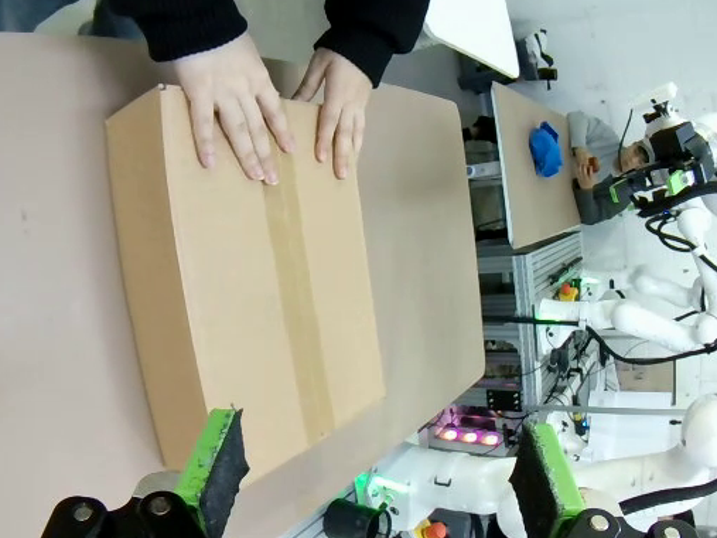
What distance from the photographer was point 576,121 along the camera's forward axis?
2524 millimetres

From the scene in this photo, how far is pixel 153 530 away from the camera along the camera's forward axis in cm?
8.6

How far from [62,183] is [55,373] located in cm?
16.9

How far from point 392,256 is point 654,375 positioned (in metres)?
2.304

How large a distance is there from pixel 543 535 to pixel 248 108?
0.416m

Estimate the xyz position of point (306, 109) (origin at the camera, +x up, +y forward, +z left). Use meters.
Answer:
(0.167, 0.519, 0.054)

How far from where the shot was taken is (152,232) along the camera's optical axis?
0.409 m

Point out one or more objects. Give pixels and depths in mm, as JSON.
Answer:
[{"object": "box", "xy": [241, 278], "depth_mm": 442}]

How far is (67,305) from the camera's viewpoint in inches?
16.01

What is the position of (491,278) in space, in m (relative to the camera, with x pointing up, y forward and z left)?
(-0.039, 2.343, -0.620)

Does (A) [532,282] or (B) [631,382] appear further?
(B) [631,382]

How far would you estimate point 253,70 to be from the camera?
1.419 ft

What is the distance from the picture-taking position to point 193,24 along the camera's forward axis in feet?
1.223

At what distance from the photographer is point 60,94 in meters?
0.402

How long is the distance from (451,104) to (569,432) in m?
1.574

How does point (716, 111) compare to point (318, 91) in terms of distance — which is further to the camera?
point (716, 111)

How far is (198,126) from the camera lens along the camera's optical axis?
0.406m

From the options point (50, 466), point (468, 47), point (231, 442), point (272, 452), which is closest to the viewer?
point (231, 442)
